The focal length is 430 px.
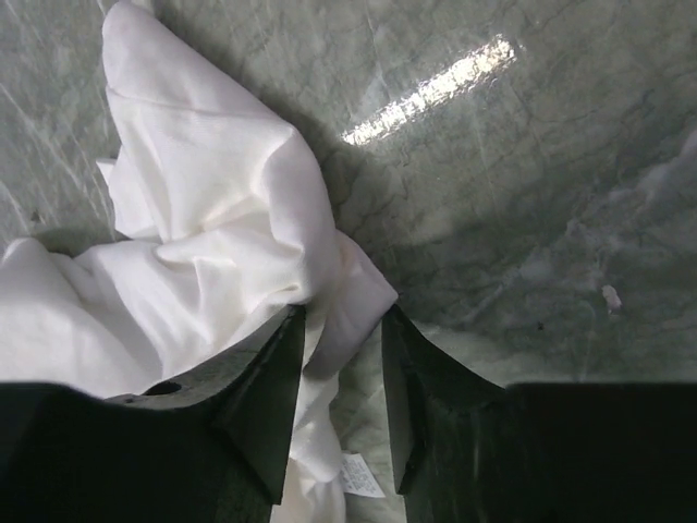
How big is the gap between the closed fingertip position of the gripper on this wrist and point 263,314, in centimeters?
2.8

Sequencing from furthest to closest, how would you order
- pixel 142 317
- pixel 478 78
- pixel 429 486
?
pixel 142 317, pixel 478 78, pixel 429 486

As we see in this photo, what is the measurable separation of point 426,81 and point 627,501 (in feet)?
0.342

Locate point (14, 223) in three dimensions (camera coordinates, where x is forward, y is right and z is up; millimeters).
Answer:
(357, -290, 30)

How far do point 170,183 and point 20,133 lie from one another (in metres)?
0.184

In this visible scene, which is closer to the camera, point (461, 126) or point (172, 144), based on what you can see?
point (461, 126)

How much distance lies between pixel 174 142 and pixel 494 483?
0.499 ft

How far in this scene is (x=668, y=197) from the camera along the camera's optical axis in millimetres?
93

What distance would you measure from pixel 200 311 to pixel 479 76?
138 millimetres

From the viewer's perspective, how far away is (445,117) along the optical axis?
11.3 cm

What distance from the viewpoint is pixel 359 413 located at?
0.640 ft

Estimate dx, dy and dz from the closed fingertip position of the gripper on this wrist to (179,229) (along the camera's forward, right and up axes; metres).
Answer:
(0.026, -0.068, 0.031)

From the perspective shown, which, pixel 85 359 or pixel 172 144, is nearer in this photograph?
pixel 172 144

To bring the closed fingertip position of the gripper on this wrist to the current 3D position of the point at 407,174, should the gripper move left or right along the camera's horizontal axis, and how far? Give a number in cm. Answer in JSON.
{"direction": "right", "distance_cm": 2.0}

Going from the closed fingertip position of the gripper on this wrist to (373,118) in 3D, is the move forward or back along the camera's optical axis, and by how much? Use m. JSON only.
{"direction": "back", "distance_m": 0.024}

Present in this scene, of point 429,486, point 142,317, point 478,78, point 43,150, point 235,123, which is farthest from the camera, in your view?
point 43,150

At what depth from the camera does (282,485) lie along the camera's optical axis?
11.0cm

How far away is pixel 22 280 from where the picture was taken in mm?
258

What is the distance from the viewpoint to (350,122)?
130 mm

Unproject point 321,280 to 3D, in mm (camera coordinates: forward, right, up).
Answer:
(141, -12, -7)

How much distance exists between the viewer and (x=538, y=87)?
0.098 metres

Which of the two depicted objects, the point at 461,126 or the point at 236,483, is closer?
the point at 236,483

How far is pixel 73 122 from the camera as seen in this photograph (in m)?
0.225

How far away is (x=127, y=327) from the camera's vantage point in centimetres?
22.7

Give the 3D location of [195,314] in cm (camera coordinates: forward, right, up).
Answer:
(18.2, -6.9, -2.3)

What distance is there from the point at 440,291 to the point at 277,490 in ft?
0.245
